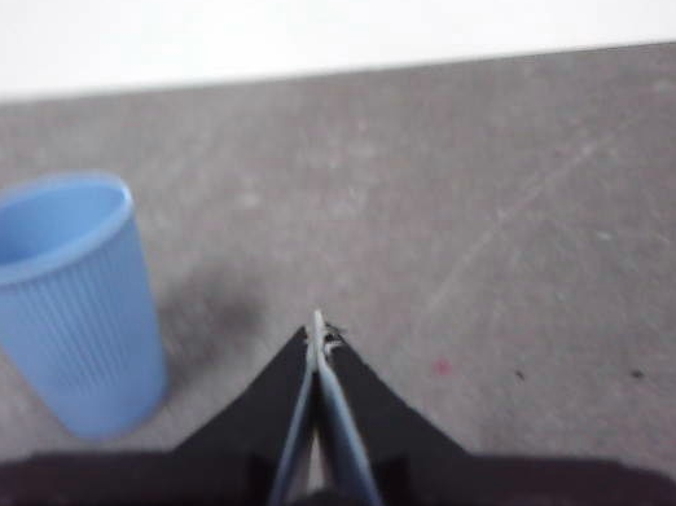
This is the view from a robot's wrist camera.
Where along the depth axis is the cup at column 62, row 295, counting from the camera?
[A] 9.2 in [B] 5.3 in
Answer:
A
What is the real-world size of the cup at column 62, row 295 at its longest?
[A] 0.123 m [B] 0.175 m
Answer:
A
